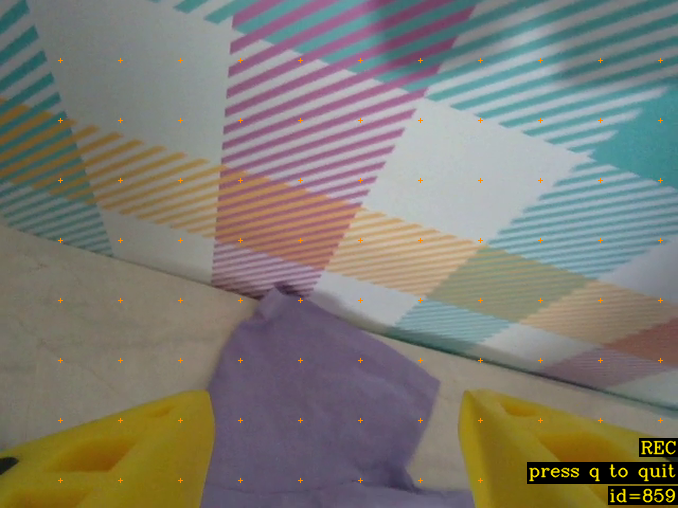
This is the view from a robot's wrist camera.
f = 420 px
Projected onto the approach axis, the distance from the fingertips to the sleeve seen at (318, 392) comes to 0.20 metres.
